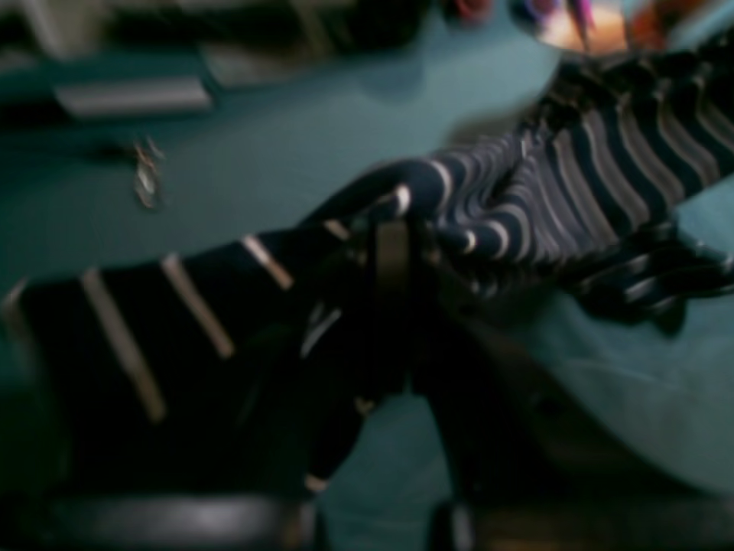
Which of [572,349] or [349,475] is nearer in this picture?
[349,475]

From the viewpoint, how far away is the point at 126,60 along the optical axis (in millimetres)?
331

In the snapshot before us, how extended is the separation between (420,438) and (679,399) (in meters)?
0.270

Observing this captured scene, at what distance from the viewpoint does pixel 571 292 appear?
38.0 cm

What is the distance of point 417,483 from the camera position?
0.309 metres

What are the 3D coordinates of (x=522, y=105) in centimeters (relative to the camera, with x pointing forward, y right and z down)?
(42.4, 16.2, -17.6)

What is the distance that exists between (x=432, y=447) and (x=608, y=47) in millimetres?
493

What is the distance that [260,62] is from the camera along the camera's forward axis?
363 millimetres

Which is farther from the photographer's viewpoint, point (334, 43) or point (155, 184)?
point (334, 43)

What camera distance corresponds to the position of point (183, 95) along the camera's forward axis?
33.7cm

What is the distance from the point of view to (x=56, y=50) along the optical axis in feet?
1.052

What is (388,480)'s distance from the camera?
1.001ft

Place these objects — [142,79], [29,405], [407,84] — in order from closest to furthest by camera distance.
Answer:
[29,405], [142,79], [407,84]

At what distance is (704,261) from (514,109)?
233 mm

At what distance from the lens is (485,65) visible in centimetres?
42.6

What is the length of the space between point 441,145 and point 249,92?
0.174 meters

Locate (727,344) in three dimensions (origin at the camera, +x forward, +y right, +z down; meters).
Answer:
(0.415, 0.379, 0.073)

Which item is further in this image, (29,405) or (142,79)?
(142,79)

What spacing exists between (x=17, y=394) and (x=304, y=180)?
0.239 meters

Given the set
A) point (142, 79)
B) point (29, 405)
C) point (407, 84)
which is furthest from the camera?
point (407, 84)

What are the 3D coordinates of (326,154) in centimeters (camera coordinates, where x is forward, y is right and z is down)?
(35.6, -3.3, -10.3)

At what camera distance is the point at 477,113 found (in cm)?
40.8

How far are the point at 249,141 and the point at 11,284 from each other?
0.621ft
